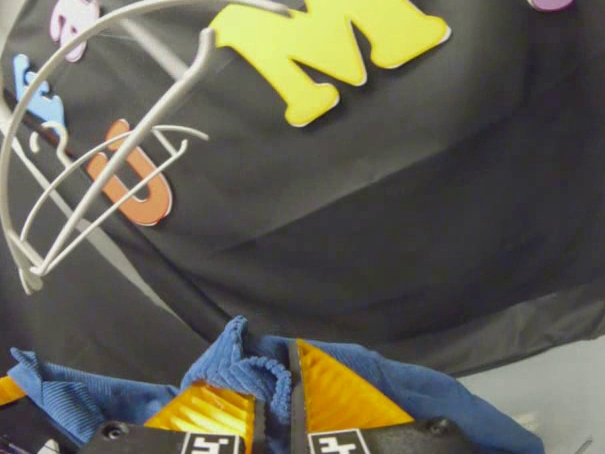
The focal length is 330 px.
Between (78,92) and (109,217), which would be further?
(109,217)

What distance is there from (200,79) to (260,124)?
6.27 inches

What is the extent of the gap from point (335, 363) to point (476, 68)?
52.1 cm

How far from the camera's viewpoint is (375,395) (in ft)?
0.303

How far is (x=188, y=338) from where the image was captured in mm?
1029

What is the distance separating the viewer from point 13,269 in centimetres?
71.8

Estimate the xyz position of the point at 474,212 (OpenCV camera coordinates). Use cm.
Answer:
(35.1, -3.1, 58.1)

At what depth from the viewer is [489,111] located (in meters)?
0.441

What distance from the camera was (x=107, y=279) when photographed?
0.871 meters

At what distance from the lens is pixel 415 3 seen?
351 millimetres

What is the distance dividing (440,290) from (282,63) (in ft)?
2.207

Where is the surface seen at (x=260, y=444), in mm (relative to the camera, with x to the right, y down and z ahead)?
(-10, 67, 67)

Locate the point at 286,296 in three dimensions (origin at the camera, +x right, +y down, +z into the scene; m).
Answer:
(-0.042, 0.219, 0.868)

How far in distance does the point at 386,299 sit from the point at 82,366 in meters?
1.086

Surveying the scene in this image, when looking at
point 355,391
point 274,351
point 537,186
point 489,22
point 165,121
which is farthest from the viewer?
point 165,121

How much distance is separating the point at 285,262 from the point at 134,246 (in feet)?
1.736

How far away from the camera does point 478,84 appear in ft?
1.360

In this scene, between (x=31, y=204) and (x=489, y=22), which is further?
(x=31, y=204)

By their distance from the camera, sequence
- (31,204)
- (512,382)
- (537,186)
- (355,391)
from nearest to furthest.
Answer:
(355,391) → (537,186) → (31,204) → (512,382)

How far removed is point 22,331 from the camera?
2.629ft

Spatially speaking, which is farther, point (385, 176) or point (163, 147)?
point (163, 147)

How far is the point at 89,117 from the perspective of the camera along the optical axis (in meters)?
0.663

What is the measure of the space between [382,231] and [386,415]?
596mm
